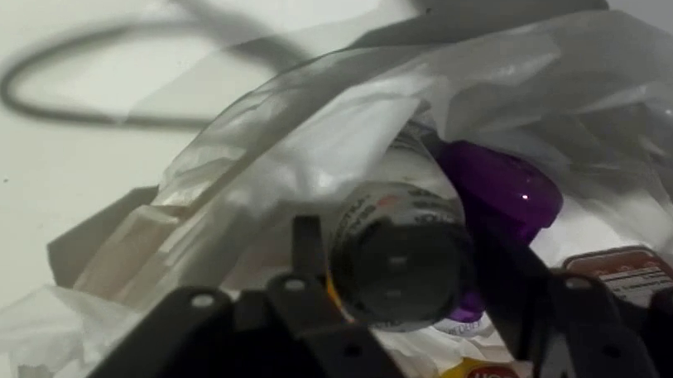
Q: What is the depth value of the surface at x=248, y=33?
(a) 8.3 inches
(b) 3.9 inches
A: a
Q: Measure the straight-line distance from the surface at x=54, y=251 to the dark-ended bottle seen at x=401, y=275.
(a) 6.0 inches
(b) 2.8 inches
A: a
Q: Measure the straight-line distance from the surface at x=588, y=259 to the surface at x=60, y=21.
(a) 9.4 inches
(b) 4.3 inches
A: a
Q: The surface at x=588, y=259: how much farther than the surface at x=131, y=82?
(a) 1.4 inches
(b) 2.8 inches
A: b
